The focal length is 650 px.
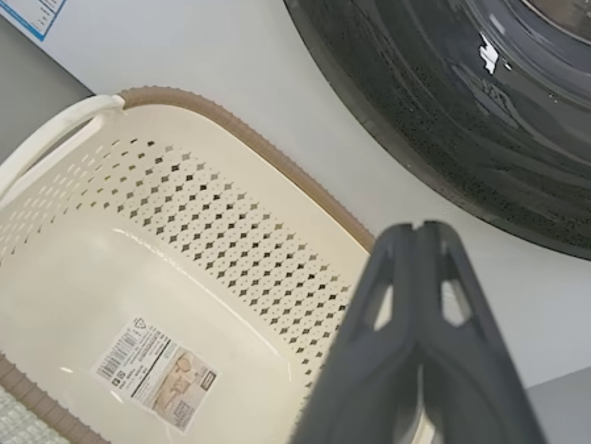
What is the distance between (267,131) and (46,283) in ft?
0.57

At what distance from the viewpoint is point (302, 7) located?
0.35 metres

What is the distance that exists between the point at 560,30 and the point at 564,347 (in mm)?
281

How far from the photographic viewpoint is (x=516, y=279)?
1.582 ft

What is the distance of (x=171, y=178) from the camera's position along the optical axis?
0.48 metres

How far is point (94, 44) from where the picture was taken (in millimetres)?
475

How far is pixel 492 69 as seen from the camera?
35.5cm

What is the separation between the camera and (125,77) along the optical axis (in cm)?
48.6

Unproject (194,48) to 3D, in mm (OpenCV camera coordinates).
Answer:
(-68, -117, 442)

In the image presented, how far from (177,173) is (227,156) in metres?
0.04

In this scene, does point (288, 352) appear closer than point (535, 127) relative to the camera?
No

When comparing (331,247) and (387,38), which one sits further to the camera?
(331,247)

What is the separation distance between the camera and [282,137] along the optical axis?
1.542ft

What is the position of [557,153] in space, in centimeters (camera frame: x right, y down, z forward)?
(15.6, -3.9, 36.4)

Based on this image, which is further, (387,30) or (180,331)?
(180,331)

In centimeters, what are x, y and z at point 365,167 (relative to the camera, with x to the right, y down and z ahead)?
(4.9, -3.8, 46.1)

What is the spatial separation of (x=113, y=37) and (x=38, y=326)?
0.636ft

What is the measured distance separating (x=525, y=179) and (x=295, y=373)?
0.841 feet

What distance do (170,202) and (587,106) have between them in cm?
30.2

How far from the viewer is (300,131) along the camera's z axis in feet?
1.50

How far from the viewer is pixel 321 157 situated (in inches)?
18.47
